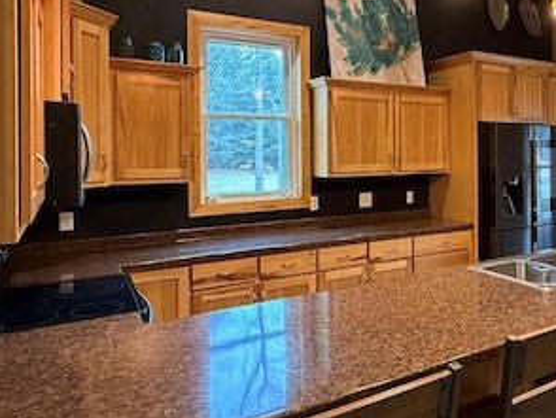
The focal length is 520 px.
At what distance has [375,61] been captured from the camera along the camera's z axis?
4.22 meters

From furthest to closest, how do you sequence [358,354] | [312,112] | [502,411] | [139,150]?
[312,112] → [139,150] → [358,354] → [502,411]

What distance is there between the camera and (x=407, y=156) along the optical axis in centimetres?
422

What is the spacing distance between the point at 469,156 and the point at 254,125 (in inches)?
70.0

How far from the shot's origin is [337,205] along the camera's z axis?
14.2 feet

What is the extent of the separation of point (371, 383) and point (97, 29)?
255 centimetres

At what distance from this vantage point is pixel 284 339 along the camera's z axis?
1758 mm

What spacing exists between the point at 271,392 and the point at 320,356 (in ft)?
0.78

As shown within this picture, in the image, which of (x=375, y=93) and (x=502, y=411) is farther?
(x=375, y=93)

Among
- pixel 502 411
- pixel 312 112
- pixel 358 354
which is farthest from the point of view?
pixel 312 112

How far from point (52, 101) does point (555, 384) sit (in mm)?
1847

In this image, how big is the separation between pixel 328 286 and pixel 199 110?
1505 mm

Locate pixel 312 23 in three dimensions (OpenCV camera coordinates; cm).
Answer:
(30, -149, 410)

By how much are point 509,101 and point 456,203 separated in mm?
1024

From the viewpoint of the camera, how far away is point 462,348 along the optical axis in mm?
1530

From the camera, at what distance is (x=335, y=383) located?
1.41 metres

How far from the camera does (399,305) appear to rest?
6.52ft

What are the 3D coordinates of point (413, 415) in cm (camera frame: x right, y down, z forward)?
(30, 44, 114)

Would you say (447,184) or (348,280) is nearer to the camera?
(348,280)

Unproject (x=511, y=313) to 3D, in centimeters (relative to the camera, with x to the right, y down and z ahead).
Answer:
(84, 37, 179)

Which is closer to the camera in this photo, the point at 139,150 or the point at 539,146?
the point at 139,150

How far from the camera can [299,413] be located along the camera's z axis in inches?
50.6

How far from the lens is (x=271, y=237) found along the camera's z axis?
3855 mm
